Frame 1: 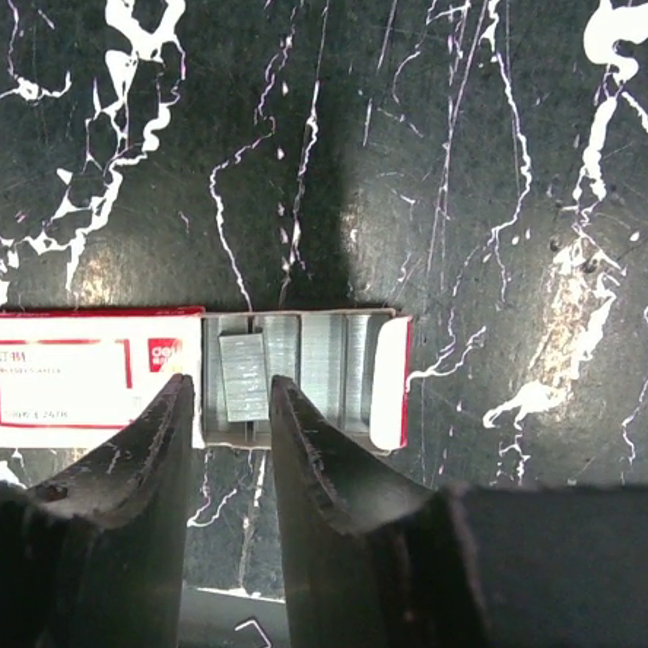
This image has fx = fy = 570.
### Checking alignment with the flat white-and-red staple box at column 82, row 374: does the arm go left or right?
left

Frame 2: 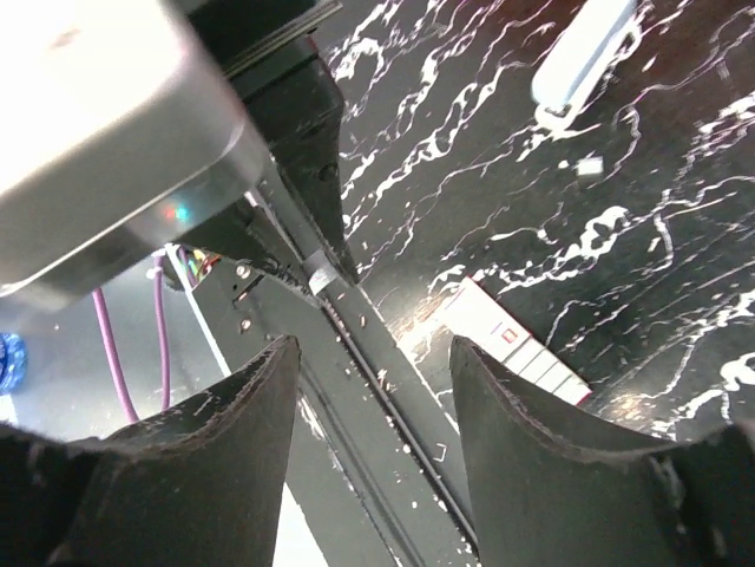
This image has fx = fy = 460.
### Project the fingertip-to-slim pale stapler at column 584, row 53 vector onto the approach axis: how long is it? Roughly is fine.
about 10 inches

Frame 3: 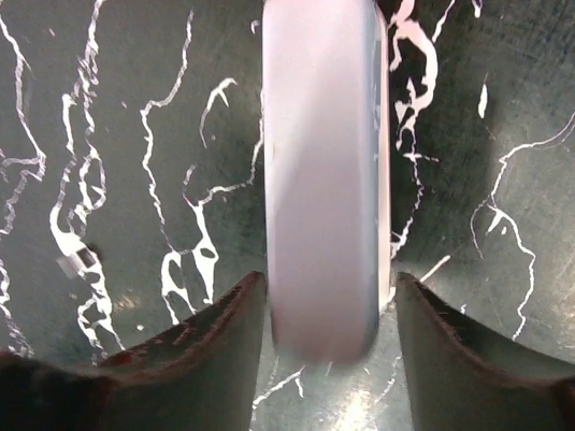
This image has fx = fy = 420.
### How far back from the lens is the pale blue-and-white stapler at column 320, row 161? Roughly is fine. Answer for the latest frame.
about 5 inches

